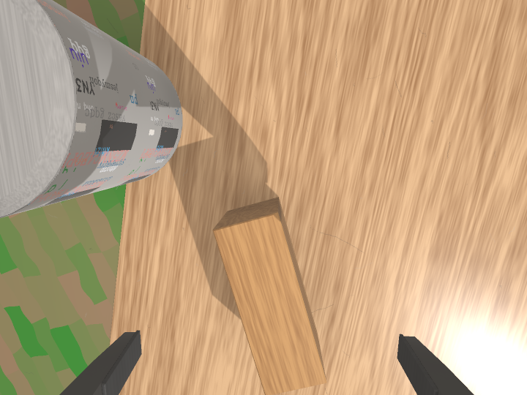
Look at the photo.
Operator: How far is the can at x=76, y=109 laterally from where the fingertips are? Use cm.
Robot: 5.3 to the left
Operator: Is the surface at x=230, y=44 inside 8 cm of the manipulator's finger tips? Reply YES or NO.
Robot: NO
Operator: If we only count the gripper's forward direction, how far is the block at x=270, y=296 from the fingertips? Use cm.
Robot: 3.2
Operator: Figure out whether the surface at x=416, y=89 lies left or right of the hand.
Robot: right
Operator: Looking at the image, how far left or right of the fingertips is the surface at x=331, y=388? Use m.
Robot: 0.041 to the right
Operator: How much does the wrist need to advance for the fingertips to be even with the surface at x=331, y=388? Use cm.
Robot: 7.3
